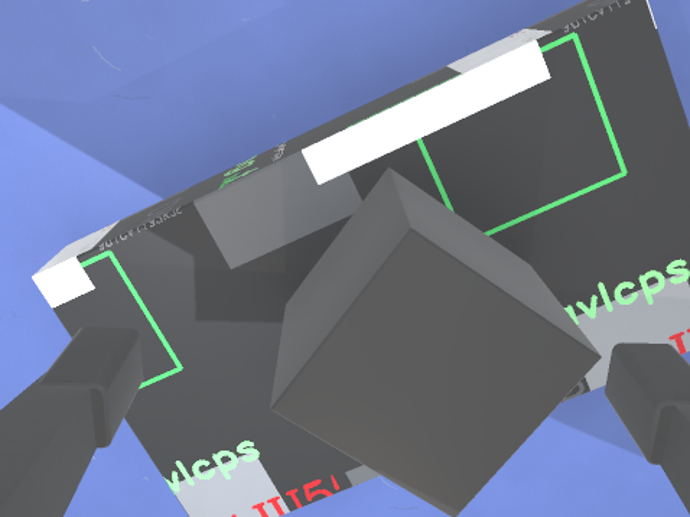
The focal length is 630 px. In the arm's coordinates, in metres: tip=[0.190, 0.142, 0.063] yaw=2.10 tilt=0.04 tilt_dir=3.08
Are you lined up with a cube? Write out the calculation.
Cube: at (425, 347)
Spot straight below the gripper: (355, 208)
Error right in the image ≈ 0.015 m
Error up in the image ≈ -0.016 m
Image right, in the arm's axes = (cos(yaw), sin(yaw)) = (cos(2.10), sin(2.10)) = (-0.505, 0.863)
Image up, in the arm's axes = (-sin(yaw), cos(yaw)) = (-0.863, -0.505)
Move = error right * image right + error up * image up = 0.015 * (-0.505, 0.863) + (-0.016) * (-0.863, -0.505) = (0.006, 0.021) m
New position = tip + move = (0.190, 0.142) + (0.006, 0.021) = (0.196, 0.163) m
Length of the move = sqrt(0.006^2 + 0.021^2) = 0.022 m
Lined up (within 0.02 m)? 0.022 >= 0.02, so no
